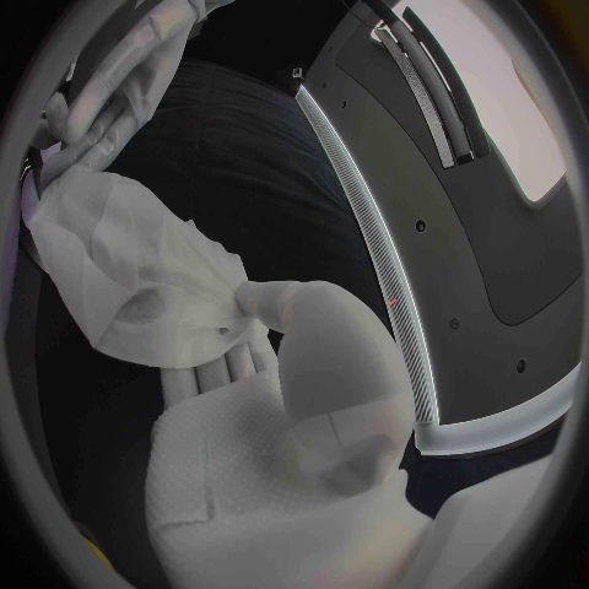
> Using depth, how far is pixel (x=382, y=230) from pixel (x=400, y=127)?
About 85.3 cm.
> Depth-wise, which is further back, pixel (x=389, y=195) or pixel (x=340, y=187)?
Looks like pixel (x=340, y=187).
> For pixel (x=329, y=236) and pixel (x=358, y=123), whose distance to the camera is larger?
Pixel (x=358, y=123) is farther.
